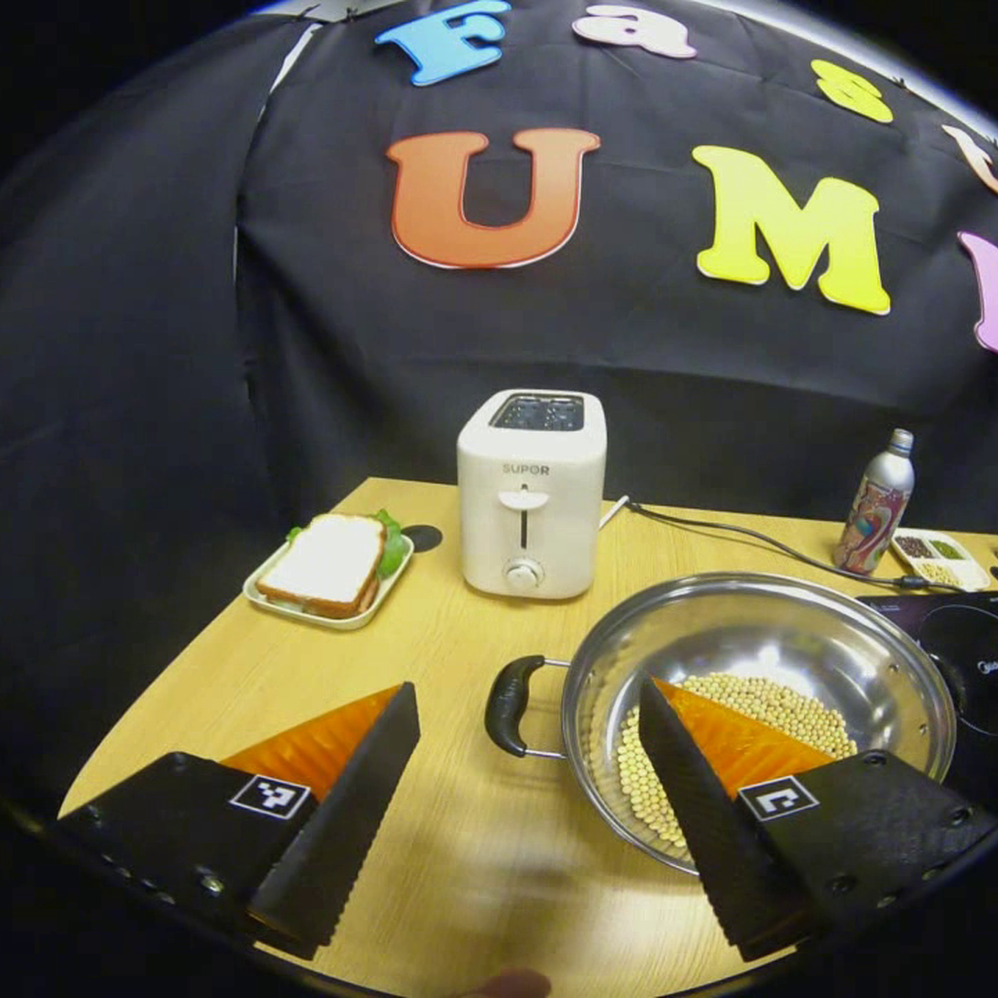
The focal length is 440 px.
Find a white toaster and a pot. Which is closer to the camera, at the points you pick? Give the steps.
White toaster: at (535, 431), depth ≈ 36.2 cm
Pot: at (720, 621), depth ≈ 31.0 cm
Comparison: 31.0 < 36.2
Closer to the camera: pot
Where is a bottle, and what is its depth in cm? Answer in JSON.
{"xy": [886, 483], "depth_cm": 36.5}
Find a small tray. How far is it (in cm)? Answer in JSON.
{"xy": [283, 607], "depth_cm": 33.1}
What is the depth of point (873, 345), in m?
0.532
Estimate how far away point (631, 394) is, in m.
0.612
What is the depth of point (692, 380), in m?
0.598
